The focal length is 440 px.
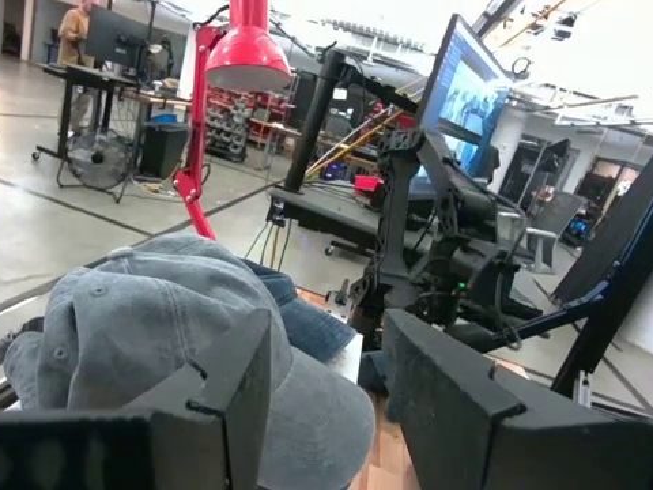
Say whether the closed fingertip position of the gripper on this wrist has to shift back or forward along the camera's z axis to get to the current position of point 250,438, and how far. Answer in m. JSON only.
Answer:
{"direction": "back", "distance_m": 0.031}

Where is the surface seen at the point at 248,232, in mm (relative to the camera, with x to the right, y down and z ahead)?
(-556, -92, 3076)

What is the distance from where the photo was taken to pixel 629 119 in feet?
15.252

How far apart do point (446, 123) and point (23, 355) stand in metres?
1.055

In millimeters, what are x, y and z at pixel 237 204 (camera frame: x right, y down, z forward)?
(-719, -322, 3492)

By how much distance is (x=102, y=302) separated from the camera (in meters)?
0.198

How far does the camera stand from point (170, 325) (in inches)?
8.22

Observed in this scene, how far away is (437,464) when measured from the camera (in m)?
0.078

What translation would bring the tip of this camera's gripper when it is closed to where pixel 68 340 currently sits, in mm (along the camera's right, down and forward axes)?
(-125, 26, 92)

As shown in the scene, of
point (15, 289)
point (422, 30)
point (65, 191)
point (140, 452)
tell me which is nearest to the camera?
point (140, 452)

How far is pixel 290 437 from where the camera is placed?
246 millimetres

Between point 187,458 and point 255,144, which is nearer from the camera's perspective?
point 187,458

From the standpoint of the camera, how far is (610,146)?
15.599ft

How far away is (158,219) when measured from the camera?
284.3 cm

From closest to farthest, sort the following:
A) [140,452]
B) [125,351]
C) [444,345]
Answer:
[140,452]
[444,345]
[125,351]

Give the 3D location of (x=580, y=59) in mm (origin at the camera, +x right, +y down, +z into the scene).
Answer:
(2503, -1844, 4573)

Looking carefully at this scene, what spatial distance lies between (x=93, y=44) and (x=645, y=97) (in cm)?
501.7

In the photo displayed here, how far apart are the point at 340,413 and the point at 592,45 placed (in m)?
5.353

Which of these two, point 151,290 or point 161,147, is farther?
point 161,147

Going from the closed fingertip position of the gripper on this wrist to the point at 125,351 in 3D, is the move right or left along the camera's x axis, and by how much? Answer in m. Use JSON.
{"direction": "left", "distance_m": 0.094}

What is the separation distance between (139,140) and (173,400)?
3.822 metres

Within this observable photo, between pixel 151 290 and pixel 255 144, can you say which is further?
pixel 255 144

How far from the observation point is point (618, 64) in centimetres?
450.1

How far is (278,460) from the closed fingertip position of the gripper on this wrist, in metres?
0.167

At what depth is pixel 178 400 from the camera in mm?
61

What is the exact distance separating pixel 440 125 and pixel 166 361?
3.267ft

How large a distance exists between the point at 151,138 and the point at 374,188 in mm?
2785
